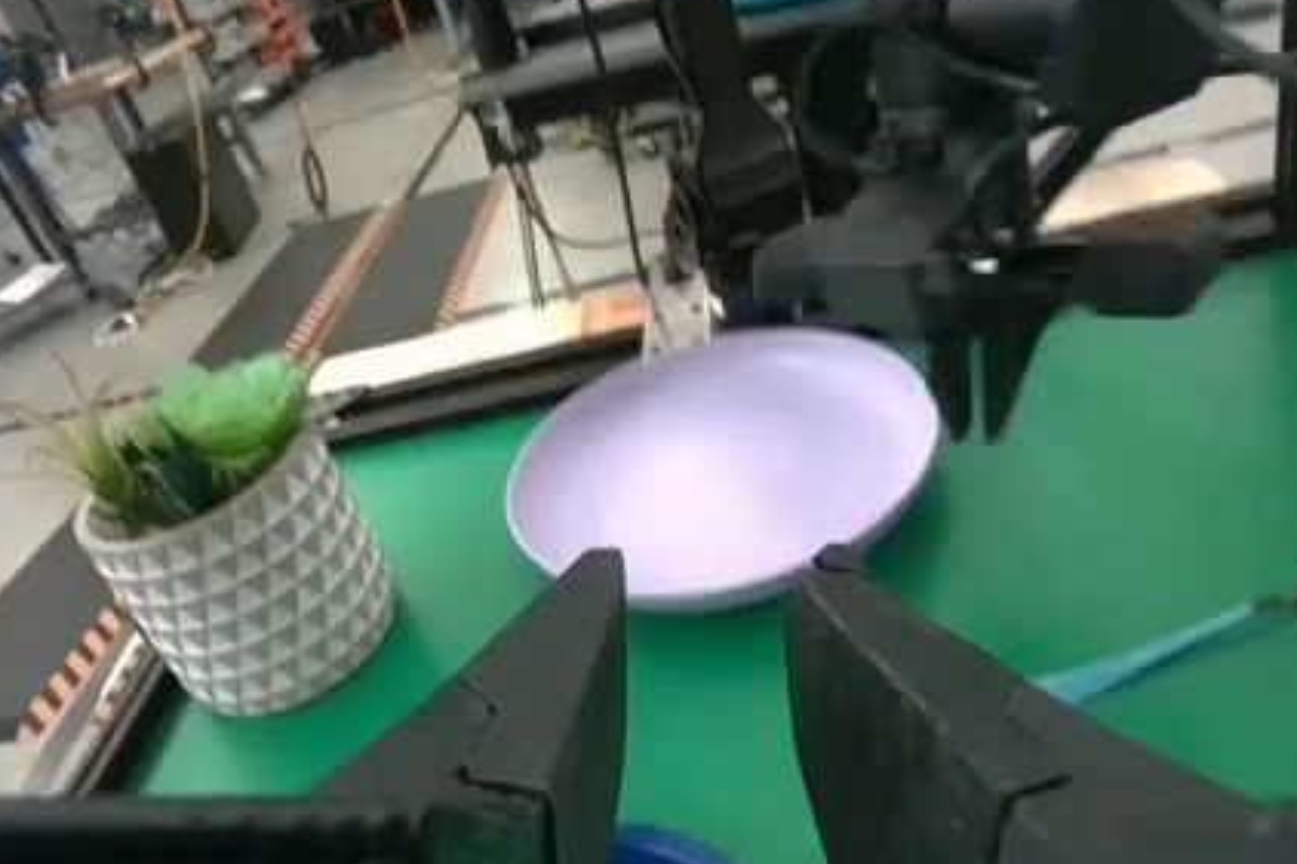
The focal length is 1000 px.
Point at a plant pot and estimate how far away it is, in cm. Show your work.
Pixel: (253, 591)
Edges: (142, 629), (360, 516)
Size in pixels = sqrt((360 - 142)^2 + (629 - 516)^2) = 246 px
Physical size ≈ 12.3 cm
Depth = focal length * physical size / size in pixels = 1000 * 12.3 / 246 = 50.0 cm
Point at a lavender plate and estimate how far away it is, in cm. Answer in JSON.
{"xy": [739, 453], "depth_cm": 61.7}
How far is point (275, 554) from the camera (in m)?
0.499
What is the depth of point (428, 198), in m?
4.120
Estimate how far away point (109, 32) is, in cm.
492.3
